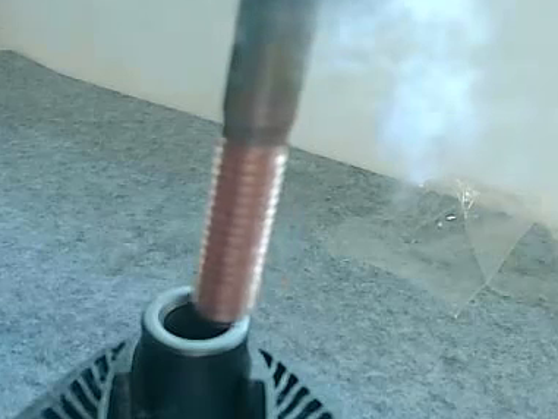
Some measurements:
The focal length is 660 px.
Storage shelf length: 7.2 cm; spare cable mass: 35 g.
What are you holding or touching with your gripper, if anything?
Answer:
No gripper fingers can be made out for certain, so I can't tell whether I'm holding anything.
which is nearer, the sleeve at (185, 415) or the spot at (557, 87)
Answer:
Of the sleeve at (185, 415) and the spot at (557, 87), the camera is closer to the sleeve at (185, 415).
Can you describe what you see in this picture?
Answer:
A ribbed, reddish-copper rod with a dark upper section is angled into or just over the light-rimmed opening of a black, slotted base, with a grey speckled surface, a pale wall and a crumpled clear sheet behind it.
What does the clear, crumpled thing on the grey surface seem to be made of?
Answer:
It seems to be made of thin, transparent plastic.
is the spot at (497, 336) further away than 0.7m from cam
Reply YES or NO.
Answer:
NO.
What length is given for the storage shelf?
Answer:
7.2 cm
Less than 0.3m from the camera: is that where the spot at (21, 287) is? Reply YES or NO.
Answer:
NO.
